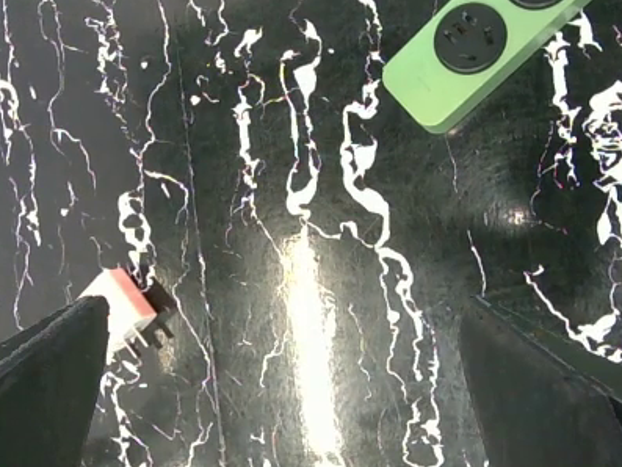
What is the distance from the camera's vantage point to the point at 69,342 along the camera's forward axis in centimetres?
12.2

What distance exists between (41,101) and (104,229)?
0.369 ft

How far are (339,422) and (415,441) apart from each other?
48 millimetres

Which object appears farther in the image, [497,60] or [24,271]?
[24,271]

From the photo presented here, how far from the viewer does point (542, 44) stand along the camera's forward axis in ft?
1.09

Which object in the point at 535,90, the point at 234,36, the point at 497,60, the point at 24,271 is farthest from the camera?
the point at 24,271

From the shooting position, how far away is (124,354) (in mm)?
439

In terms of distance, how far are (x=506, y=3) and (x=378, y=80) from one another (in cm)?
8.4

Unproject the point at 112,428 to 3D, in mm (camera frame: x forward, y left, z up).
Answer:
(446, 147, -144)

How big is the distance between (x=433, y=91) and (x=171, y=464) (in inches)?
12.07

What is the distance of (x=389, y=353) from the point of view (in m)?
0.37

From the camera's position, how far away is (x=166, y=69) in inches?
16.43

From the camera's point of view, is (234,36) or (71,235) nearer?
(234,36)

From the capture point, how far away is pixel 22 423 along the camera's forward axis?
101 mm

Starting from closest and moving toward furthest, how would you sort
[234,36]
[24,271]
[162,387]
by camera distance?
[234,36] < [162,387] < [24,271]

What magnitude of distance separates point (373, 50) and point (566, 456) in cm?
30.9

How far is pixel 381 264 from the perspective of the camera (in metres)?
0.37

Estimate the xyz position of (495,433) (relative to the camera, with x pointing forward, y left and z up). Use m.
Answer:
(0.126, -0.038, -0.041)

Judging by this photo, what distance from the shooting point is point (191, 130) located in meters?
0.41

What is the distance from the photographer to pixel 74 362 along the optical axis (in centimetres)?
12.5

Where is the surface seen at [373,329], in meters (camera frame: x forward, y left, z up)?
(0.376, -0.038, -0.059)

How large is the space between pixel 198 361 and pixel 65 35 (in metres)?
0.26
